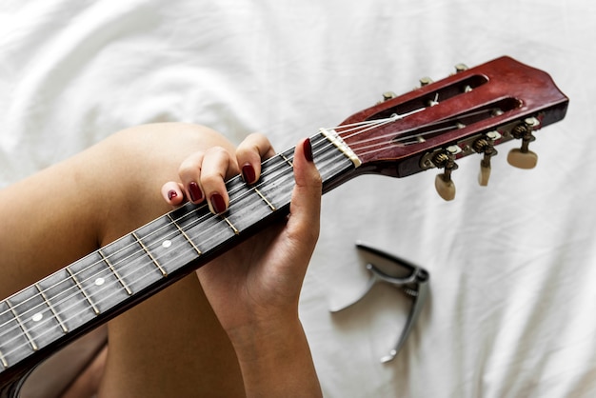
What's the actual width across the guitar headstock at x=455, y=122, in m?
0.075 m

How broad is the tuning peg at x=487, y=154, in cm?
1.5 cm

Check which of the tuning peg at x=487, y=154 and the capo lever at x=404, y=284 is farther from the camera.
the capo lever

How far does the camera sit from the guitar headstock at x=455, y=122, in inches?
30.6 in

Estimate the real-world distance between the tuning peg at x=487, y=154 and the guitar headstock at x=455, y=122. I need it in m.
0.032 m

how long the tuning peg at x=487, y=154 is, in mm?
37 mm

